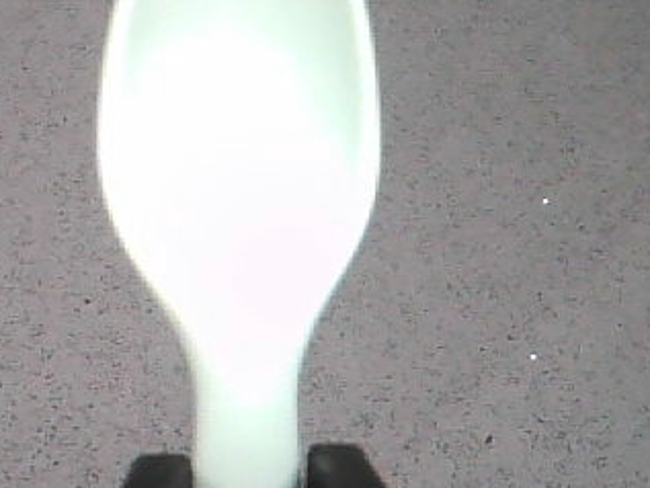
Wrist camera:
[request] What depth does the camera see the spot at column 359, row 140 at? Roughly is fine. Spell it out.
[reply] Sixteen centimetres
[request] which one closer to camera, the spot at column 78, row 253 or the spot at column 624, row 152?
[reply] The spot at column 78, row 253
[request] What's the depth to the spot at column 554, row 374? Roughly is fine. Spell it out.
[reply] Fifty-six centimetres
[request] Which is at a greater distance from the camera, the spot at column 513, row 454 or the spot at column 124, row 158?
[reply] The spot at column 513, row 454
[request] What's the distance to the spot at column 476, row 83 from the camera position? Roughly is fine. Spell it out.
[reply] Seventy centimetres
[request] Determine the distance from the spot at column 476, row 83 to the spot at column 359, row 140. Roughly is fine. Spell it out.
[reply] Fifty-six centimetres
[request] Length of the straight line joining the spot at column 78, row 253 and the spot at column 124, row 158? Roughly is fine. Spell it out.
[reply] Thirty-eight centimetres
